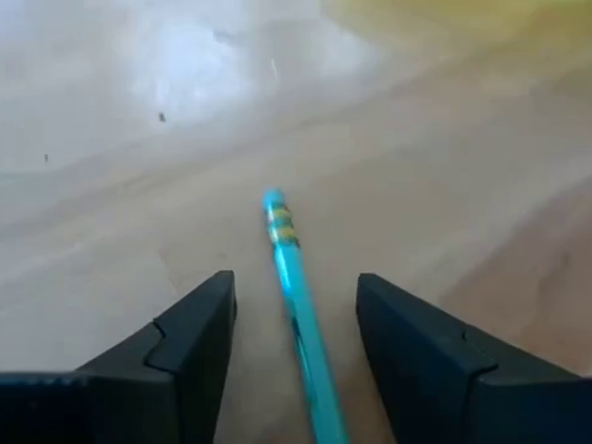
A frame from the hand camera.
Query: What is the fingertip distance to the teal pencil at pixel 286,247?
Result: My estimate: 1.5 centimeters.
